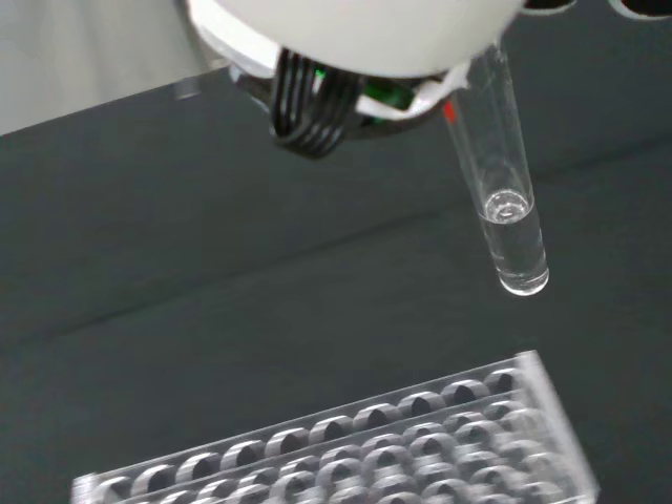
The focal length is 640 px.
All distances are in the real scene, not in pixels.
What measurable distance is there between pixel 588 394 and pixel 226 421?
237 mm

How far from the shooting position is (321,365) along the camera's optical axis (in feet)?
1.49

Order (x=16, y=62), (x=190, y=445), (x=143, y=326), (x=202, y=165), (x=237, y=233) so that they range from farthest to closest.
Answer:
1. (x=16, y=62)
2. (x=202, y=165)
3. (x=237, y=233)
4. (x=143, y=326)
5. (x=190, y=445)

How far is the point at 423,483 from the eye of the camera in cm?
38.1

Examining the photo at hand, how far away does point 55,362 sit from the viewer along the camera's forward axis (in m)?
0.50

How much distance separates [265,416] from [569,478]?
0.20 meters

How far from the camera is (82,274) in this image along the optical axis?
1.837 ft

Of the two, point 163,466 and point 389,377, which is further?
point 389,377

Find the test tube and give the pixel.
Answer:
[506, 190]

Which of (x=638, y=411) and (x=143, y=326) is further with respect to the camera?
(x=143, y=326)

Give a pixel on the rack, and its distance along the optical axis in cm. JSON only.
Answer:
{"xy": [419, 442], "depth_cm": 39.1}

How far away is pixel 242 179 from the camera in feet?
2.00

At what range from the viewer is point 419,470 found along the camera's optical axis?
1.262ft

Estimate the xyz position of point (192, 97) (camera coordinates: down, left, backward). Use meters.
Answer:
(-0.175, 0.164, -0.721)

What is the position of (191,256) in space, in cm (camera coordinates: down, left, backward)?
(0.3, 12.6, -55.1)

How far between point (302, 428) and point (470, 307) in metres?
0.16

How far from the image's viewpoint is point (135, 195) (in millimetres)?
620

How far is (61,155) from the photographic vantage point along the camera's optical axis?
68.8cm

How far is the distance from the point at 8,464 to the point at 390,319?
0.28 metres
